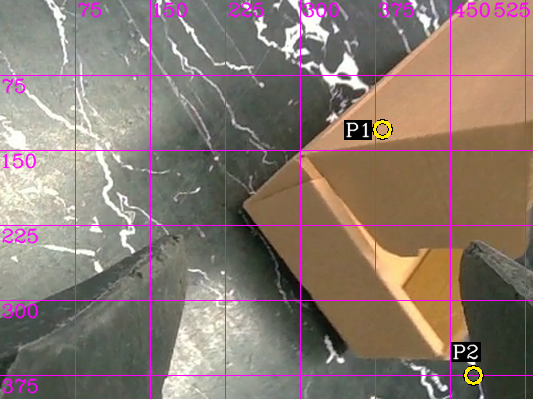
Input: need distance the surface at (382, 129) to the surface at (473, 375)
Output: 19.3 cm
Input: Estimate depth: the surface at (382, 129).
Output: 19.2 cm
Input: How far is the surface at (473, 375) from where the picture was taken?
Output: 31.4 cm
